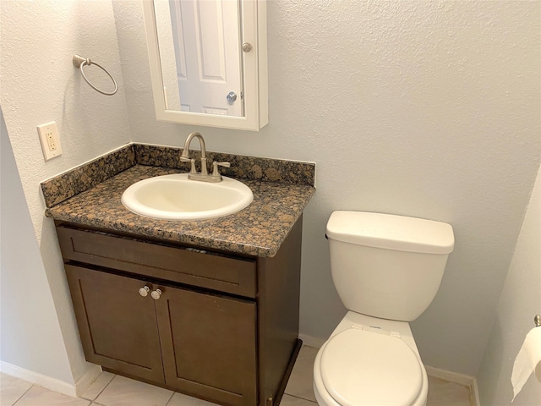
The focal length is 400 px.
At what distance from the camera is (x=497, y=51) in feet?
3.89

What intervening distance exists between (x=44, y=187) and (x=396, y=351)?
130cm

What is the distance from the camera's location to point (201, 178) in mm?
1569

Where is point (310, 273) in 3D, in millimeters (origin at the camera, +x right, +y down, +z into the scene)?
(172, 302, 1723)

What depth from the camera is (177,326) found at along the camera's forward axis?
1415mm

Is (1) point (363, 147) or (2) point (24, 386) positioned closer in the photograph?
(1) point (363, 147)

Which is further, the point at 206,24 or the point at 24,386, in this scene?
the point at 24,386

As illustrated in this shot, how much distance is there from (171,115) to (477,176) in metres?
1.12

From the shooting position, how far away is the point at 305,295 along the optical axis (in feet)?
5.85

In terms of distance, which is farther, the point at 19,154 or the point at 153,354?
the point at 153,354

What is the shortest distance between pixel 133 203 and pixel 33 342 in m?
0.78

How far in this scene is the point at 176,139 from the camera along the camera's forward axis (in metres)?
1.67

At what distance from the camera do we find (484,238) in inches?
56.3

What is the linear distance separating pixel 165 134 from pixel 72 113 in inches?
14.3

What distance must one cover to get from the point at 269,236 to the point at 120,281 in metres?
0.59

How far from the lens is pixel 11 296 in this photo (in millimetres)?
1554

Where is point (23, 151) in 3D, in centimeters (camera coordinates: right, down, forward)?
(-78, -16, 126)

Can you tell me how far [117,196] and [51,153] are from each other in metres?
0.26

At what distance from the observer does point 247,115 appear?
1427 millimetres

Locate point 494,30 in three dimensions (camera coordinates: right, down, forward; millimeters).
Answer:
(650, -499, 1166)

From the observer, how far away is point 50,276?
1438mm
